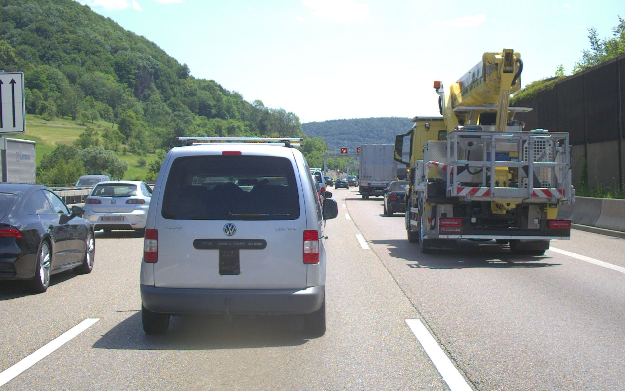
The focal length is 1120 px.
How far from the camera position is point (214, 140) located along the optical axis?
10636 mm

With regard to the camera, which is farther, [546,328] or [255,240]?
[546,328]

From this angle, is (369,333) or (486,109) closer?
(369,333)

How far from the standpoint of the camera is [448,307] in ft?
42.6

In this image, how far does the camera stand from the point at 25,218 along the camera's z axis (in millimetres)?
13457

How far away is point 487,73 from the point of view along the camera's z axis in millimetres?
21319

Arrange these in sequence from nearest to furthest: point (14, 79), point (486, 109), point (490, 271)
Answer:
point (490, 271)
point (486, 109)
point (14, 79)

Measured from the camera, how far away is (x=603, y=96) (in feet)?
134

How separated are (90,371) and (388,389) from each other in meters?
2.39

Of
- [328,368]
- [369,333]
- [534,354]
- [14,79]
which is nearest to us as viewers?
[328,368]

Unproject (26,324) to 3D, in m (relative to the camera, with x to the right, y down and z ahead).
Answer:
(-2.92, 1.35, 11.46)

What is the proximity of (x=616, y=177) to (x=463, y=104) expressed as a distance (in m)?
16.2

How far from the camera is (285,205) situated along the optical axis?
33.2ft

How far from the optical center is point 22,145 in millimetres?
29527

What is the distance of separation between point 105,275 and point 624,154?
25.2m

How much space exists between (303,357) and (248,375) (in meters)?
0.92

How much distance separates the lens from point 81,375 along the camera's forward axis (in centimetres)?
857

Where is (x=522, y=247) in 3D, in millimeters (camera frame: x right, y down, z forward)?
(4222, 1098, 22145)

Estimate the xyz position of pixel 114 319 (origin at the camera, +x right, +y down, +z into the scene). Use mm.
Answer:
(-2070, 1340, 11772)

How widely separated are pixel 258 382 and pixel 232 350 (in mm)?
1495

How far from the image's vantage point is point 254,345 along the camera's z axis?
10036 millimetres

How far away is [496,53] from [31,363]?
1243 cm

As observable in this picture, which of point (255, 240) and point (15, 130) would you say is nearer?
point (255, 240)
